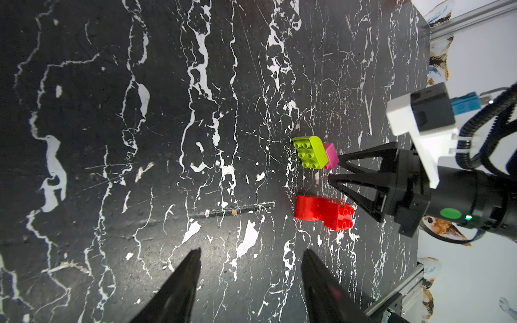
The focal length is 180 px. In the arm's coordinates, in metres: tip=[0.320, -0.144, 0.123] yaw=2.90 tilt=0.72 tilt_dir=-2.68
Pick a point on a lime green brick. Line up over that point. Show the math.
Lime green brick: at (311, 153)
Where the gripper would land: (192, 207)
Error right in the picture ≈ 0.151 m
Error up in the picture ≈ 0.053 m
Picture right, in the arm's axes = (cos(yaw), sin(yaw)) = (cos(2.90), sin(2.90)) = (-0.971, 0.239)
Picture up, in the arm's axes = (-sin(yaw), cos(yaw)) = (-0.239, -0.971)
Move = error right × picture right + error up × picture up = 0.151 × (-0.971, 0.239) + 0.053 × (-0.239, -0.971) = (-0.159, -0.015) m
New position = tip + move = (0.320, -0.144) + (-0.159, -0.015) = (0.161, -0.159) m
Length of the move = √((-0.159)² + (-0.015)²) = 0.160 m
Lined up before moving (within 0.02 m)? 0.160 ≥ 0.02, so no
